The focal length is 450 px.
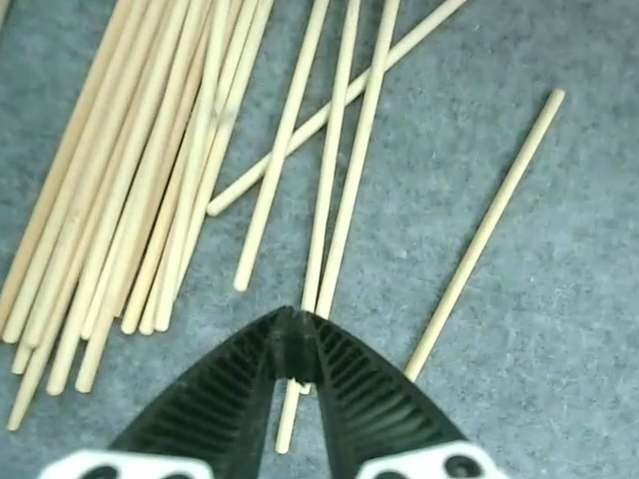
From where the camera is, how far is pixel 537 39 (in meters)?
0.206

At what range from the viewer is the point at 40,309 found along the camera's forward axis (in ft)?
0.596

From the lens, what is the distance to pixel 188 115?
0.193m

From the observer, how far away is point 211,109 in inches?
7.40

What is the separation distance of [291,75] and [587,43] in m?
0.138

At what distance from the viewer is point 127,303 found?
194 mm

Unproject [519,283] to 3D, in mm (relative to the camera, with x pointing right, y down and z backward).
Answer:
(84, 20, -204)

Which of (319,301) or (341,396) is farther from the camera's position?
(319,301)

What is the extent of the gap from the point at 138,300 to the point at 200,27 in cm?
11.9

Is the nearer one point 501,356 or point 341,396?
point 341,396

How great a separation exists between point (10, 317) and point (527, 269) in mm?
221

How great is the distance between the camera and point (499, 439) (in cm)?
20.2

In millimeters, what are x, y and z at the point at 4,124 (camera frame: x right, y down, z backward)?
(-138, -48, -189)

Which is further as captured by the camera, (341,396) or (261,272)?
(261,272)

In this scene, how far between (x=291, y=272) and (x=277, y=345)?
0.275ft

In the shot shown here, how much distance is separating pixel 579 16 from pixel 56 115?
23.7 centimetres

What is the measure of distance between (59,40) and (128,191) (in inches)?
2.79

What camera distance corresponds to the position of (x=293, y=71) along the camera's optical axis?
0.198 meters

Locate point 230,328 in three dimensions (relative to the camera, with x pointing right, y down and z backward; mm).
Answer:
(-44, 38, -193)

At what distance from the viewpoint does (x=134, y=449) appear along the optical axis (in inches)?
3.04

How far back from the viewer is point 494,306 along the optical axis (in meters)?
0.203
